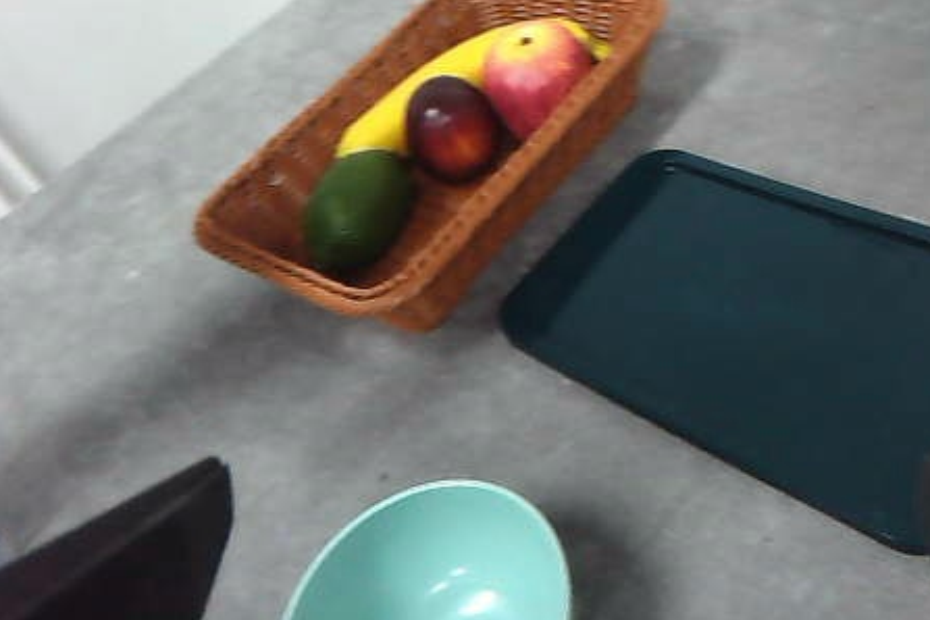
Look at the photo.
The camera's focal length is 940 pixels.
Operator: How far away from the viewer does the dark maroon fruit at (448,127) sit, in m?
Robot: 0.57 m
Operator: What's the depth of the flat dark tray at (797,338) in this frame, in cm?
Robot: 46 cm
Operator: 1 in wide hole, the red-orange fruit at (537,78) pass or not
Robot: Nope
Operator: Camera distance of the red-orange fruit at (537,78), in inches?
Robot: 22 in
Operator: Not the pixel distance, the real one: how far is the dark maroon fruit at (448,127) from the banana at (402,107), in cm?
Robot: 6 cm
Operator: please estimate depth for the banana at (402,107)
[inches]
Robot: 24 in
